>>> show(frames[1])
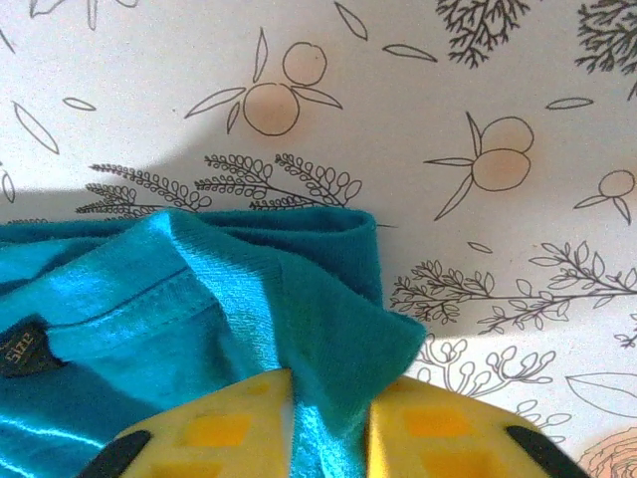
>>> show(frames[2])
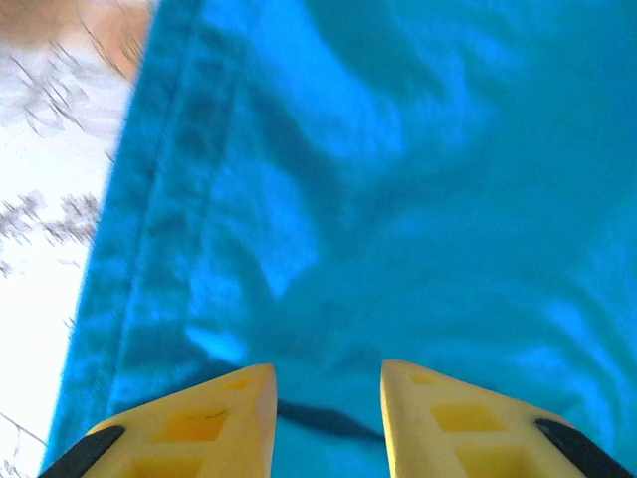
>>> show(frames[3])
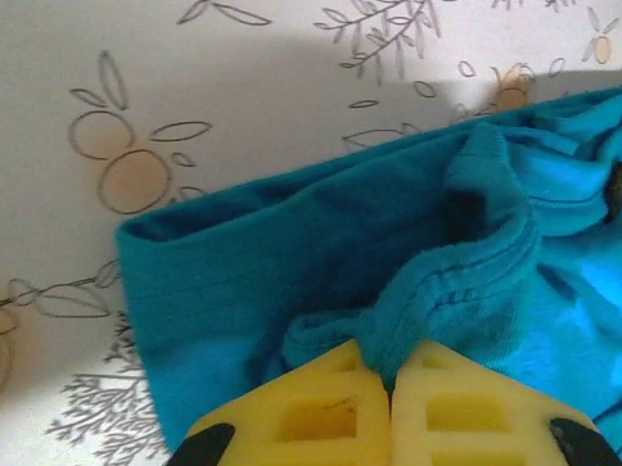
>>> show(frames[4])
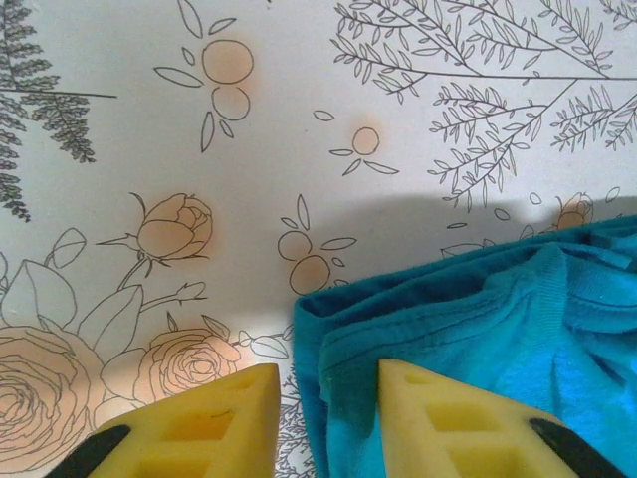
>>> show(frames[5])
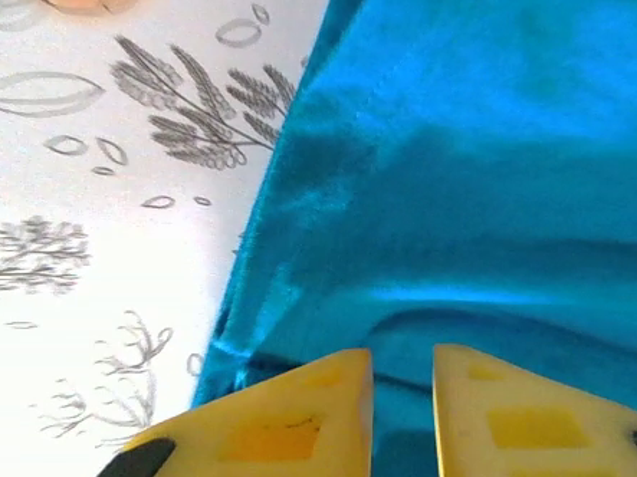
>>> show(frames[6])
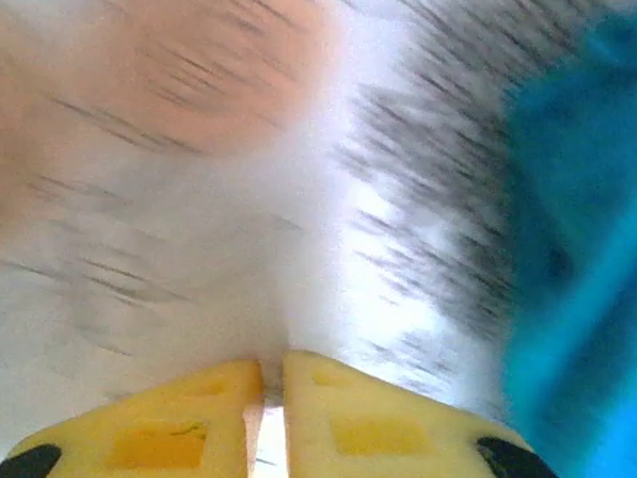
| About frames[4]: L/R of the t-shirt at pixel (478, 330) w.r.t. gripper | right |
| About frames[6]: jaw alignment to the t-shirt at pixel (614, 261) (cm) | 4.6 right / 2.9 up |
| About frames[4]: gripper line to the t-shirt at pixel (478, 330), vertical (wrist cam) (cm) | 0.5 up |
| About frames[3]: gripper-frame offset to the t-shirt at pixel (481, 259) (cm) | 1.7 right / 1.6 up / 1.1 forward |
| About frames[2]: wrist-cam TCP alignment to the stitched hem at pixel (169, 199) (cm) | 5.9 left / 2.2 up |
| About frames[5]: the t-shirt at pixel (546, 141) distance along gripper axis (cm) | 5.8 |
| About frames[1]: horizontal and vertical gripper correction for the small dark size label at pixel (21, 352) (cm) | 7.7 left / 0.4 up |
